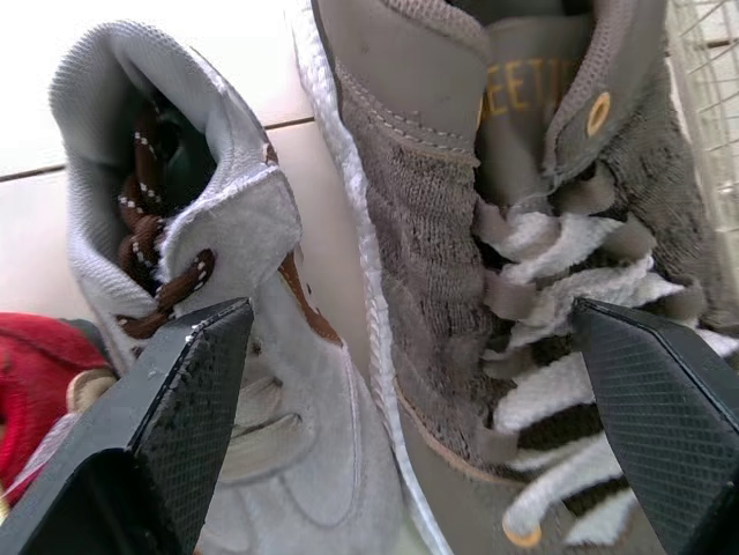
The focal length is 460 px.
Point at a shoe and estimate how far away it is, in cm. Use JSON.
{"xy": [506, 143], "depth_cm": 9.2}
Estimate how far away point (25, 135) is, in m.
0.155
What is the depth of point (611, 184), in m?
0.096
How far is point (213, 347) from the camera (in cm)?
7.8
